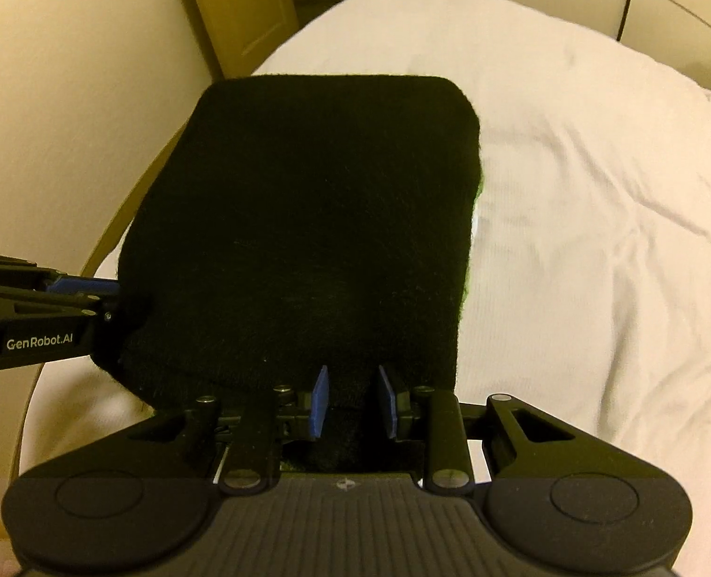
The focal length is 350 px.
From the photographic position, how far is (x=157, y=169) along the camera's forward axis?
1271 mm

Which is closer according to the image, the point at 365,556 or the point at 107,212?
the point at 365,556

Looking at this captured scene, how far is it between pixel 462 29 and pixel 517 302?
60.7cm

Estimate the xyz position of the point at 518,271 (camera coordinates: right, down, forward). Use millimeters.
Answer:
(156, -17, 309)

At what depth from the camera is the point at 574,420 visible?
24.8 centimetres

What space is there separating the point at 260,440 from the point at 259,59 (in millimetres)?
1942

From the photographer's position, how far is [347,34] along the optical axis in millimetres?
548

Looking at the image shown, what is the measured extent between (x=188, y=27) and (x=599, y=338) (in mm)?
1751

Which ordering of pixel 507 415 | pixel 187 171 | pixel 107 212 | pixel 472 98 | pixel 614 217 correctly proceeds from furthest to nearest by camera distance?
pixel 107 212 > pixel 472 98 > pixel 614 217 > pixel 187 171 > pixel 507 415

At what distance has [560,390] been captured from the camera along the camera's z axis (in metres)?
0.262

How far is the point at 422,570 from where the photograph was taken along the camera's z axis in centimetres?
3.5

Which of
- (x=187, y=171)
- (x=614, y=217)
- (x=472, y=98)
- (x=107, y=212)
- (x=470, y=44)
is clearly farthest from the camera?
(x=107, y=212)

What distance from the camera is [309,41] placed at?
551 mm

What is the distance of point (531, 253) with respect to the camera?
31.5 cm

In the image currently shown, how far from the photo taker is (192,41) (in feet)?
3.761

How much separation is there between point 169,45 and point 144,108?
12.06 inches

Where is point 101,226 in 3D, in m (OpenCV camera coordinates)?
(-0.985, -0.248, 1.075)

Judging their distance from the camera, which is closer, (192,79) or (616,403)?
(616,403)

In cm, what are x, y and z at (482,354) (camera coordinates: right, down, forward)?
(11.0, 5.7, 28.5)

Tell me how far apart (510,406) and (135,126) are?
59.71 inches

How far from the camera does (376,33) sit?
54.1 cm

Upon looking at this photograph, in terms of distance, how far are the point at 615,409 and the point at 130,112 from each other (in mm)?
1588

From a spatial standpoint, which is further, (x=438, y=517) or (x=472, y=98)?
(x=472, y=98)
